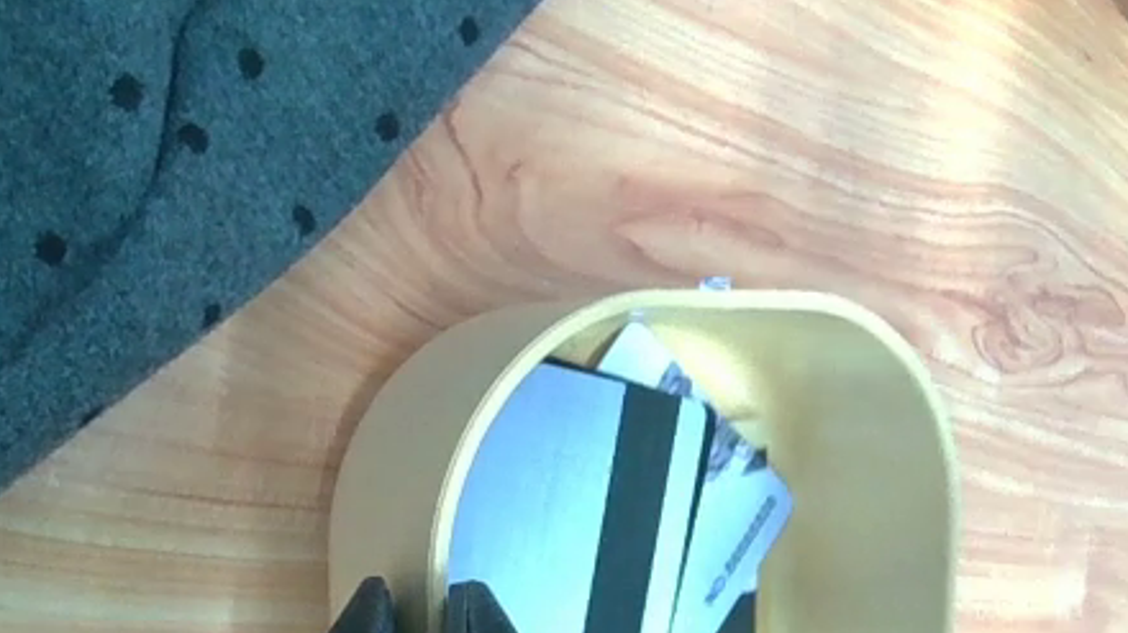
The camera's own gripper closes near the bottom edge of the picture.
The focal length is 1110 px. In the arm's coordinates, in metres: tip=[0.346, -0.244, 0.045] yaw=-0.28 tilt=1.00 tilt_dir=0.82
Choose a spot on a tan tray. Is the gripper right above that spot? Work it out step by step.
Tan tray: pixel (798, 365)
Spot straight below the gripper: (309, 575)
Error right in the image: about 0.087 m
Error up in the image: about 0.037 m
Image right, in the arm's axes = (cos(yaw), sin(yaw)) = (cos(-0.28), sin(-0.28)) = (0.961, -0.276)
Image up, in the arm's axes = (-sin(yaw), cos(yaw)) = (0.276, 0.961)
Move = error right * image right + error up * image up = 0.087 * (0.961, -0.276) + 0.037 * (0.276, 0.961) = (0.094, 0.012) m
Goal = tip + move = (0.346, -0.244) + (0.094, 0.012) = (0.440, -0.232) m
Distance to move = sqrt(0.094^2 + 0.012^2) = 0.095 m
Lined up (within 0.02 m)? 0.095 >= 0.02, so no
